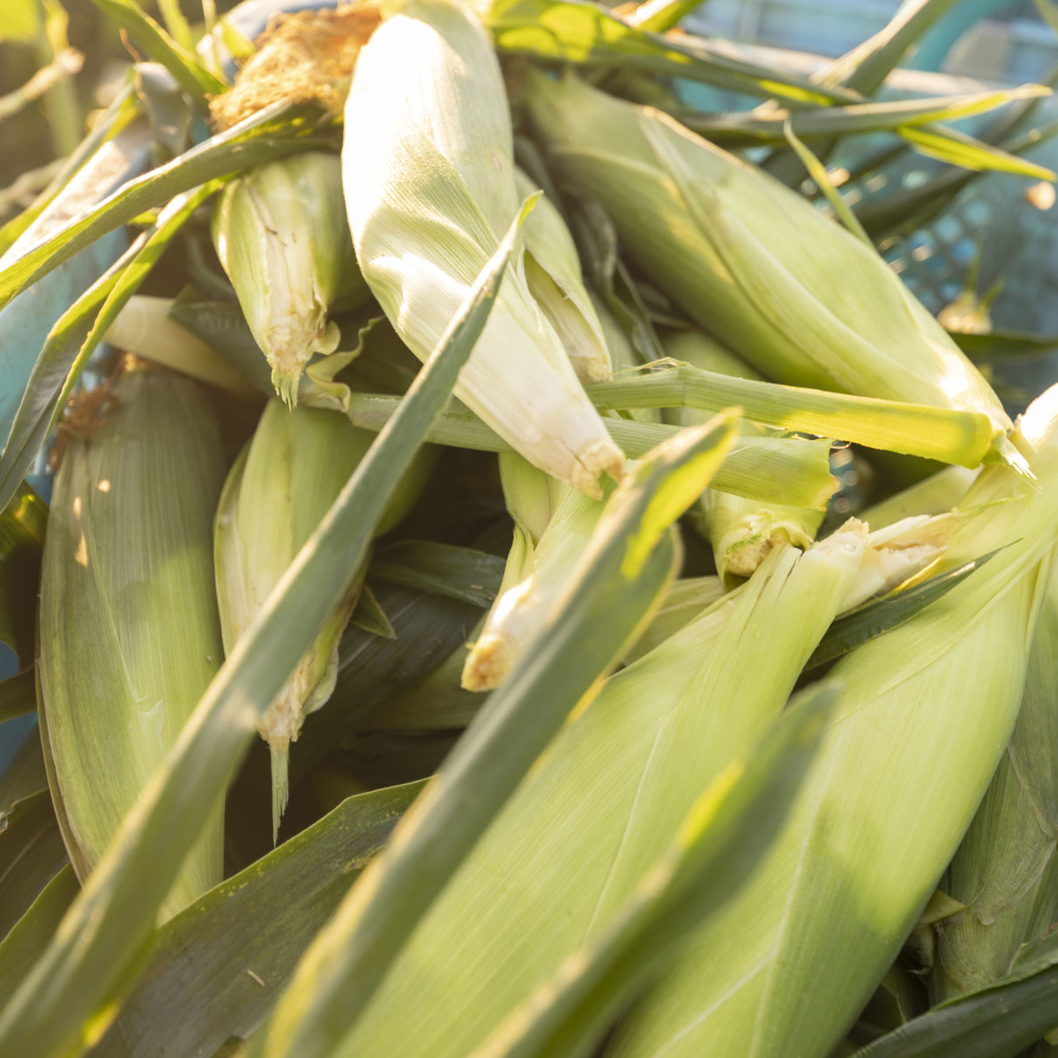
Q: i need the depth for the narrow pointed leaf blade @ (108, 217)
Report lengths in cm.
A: Roughly 52cm.
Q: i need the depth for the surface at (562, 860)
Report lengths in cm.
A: Roughly 42cm.
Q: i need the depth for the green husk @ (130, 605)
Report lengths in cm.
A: Roughly 52cm.
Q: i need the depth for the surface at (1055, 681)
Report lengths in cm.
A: Roughly 54cm.
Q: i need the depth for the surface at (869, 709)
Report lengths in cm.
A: Roughly 46cm.
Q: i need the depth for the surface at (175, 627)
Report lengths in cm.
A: Roughly 52cm.
